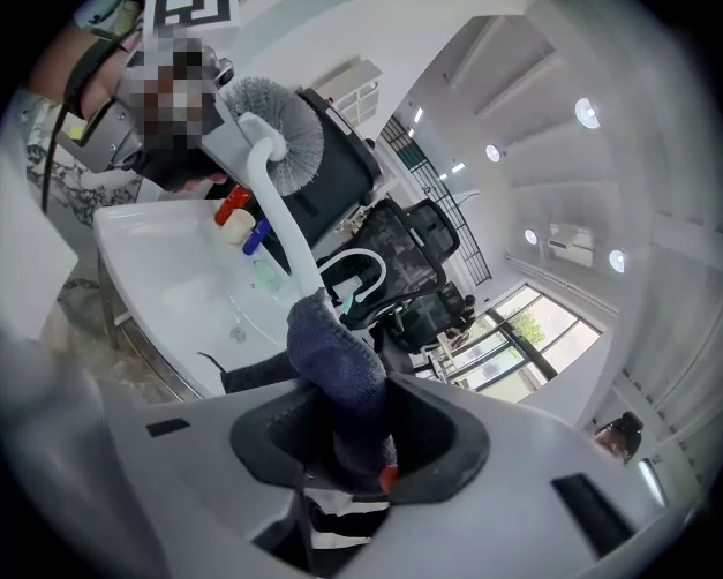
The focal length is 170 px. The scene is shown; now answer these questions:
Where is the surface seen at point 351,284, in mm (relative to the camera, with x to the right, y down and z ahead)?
(-55, -27, 916)

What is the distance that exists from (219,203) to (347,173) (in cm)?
51.4

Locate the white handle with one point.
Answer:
(280, 217)

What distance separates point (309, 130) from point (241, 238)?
0.558m

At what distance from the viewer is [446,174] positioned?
14.550 ft

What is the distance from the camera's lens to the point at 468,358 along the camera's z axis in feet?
15.132

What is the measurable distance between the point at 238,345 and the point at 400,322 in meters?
1.023

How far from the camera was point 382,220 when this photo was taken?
2.662 ft

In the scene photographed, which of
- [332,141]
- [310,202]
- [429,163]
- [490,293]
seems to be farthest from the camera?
[490,293]

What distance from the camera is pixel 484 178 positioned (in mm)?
4158

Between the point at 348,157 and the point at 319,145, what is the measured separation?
22.97 inches

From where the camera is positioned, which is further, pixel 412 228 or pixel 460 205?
pixel 460 205

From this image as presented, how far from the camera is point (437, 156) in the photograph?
4179mm

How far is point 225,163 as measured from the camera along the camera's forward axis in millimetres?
97

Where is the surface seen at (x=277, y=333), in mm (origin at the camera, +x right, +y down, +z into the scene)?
(-251, 133, 486)

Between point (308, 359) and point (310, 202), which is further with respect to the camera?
point (310, 202)

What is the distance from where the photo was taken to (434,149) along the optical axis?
4.081 metres

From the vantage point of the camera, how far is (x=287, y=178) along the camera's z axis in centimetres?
12.3

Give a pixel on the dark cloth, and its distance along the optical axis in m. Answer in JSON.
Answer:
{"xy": [334, 380], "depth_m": 0.084}
